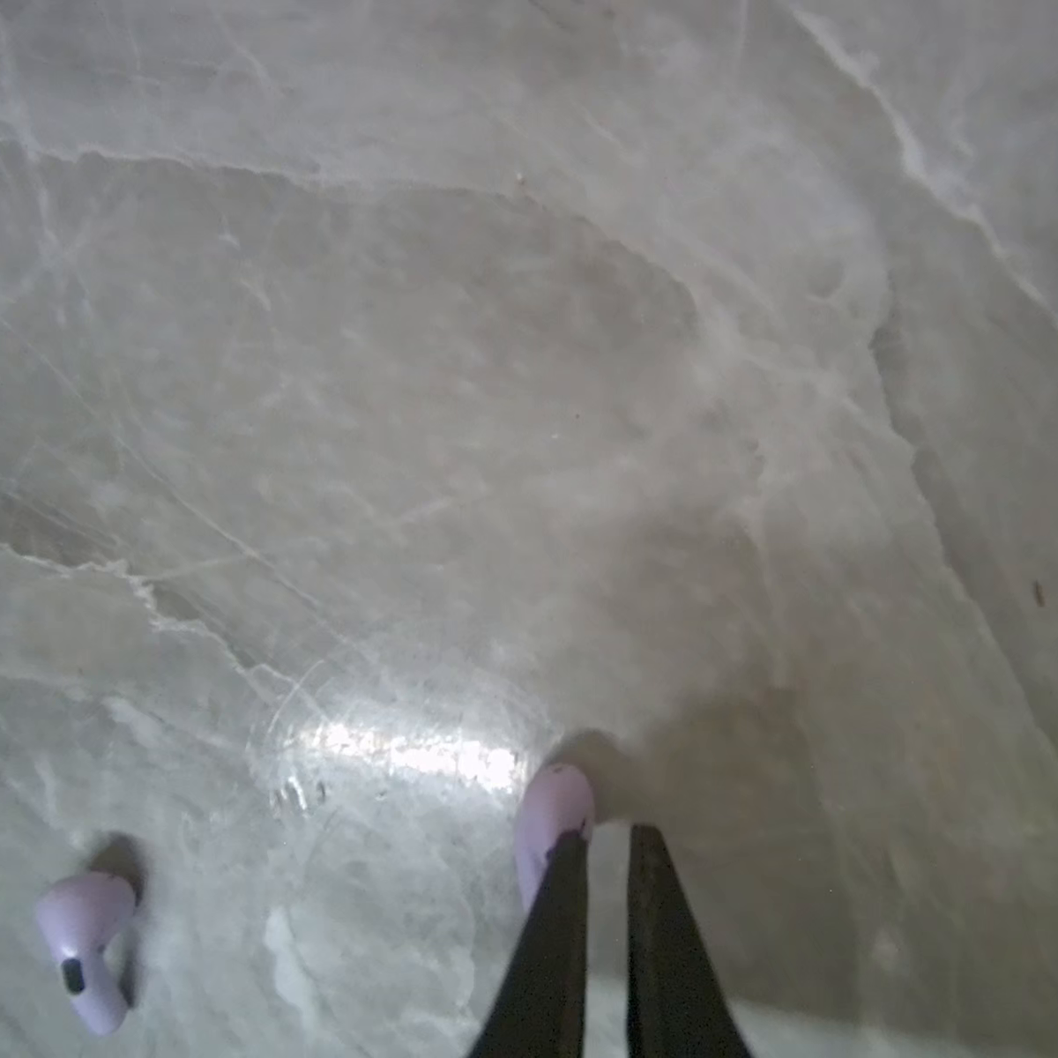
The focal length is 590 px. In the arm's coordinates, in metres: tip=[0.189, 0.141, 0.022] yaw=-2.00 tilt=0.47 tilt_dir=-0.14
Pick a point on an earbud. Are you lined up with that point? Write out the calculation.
Earbud: at (84, 909)
Spot straight below the gripper: (610, 818)
Offset right in the picture ~ -0.101 m
Offset up in the picture ~ -0.019 m
Picture right, in the arm's axes = (cos(yaw), sin(yaw)) = (cos(-2.00), sin(-2.00)) = (-0.416, -0.909)
Picture up, in the arm's axes = (-sin(yaw), cos(yaw)) = (0.909, -0.416)
Move = offset right * picture right + offset up * picture up = -0.101 * (-0.416, -0.909) + (-0.019) * (0.909, -0.416) = (0.025, 0.100) m
New position = tip + move = (0.189, 0.141) + (0.025, 0.100) = (0.214, 0.241) m
Length of the move = sqrt(0.025**2 + 0.100**2) = 0.103 m
Lined up (within 0.02 m)? 0.103 >= 0.02, so no
